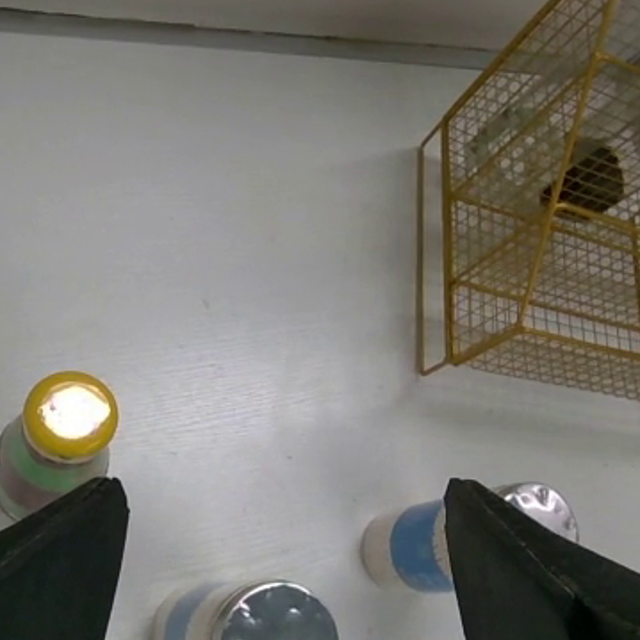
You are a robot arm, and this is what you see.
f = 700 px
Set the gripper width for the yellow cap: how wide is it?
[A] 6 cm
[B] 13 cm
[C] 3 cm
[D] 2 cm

[C]

